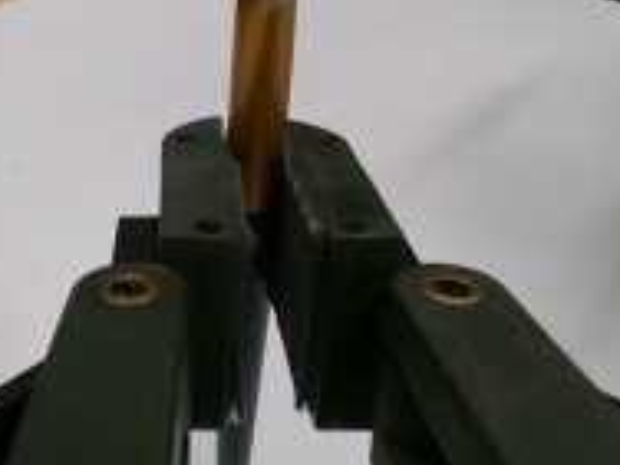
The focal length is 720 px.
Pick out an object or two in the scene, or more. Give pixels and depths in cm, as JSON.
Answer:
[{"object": "brush", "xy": [262, 47], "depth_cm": 9.2}]

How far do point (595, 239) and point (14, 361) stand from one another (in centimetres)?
23.2

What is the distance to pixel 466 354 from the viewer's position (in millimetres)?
68

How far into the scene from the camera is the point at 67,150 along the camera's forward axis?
301 millimetres

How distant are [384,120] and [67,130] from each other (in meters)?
0.154

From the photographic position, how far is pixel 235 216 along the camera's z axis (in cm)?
8.4

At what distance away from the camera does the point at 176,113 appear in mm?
338

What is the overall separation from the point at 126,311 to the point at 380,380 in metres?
0.032

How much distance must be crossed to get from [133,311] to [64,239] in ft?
0.671

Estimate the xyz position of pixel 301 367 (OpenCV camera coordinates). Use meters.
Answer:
(-0.001, 0.016, 0.089)

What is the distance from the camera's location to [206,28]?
1.357ft

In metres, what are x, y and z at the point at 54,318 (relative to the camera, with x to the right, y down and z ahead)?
(-0.084, 0.029, 0.230)

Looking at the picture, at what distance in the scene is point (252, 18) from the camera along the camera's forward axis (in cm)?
9.0

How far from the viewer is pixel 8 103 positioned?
0.323 metres

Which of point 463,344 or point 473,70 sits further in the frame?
point 473,70

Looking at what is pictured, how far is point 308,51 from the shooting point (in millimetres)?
410

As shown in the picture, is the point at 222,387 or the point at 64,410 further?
the point at 222,387

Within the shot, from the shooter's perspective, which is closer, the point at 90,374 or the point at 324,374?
the point at 90,374
